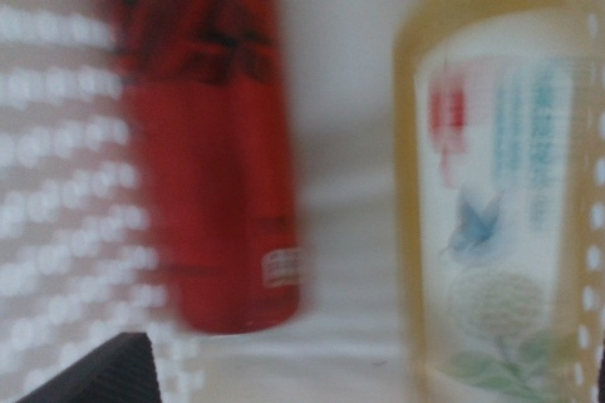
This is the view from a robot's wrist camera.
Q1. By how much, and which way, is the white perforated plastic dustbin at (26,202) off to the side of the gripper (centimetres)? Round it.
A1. Left 12 cm

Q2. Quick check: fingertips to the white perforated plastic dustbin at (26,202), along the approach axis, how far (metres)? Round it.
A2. ~0.10 m

